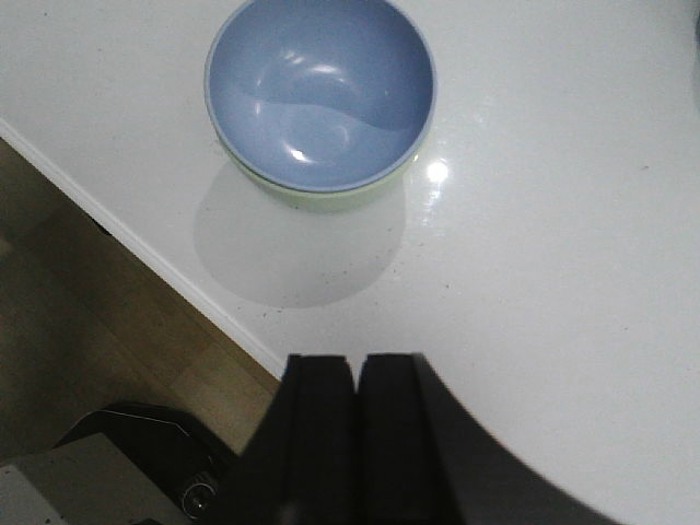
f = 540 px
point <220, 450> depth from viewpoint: 1.015 metres.
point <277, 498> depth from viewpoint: 0.073 metres.
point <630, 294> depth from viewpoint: 0.339 metres.
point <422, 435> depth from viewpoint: 0.088 metres.
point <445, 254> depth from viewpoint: 0.349 metres.
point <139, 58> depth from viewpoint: 0.411 metres.
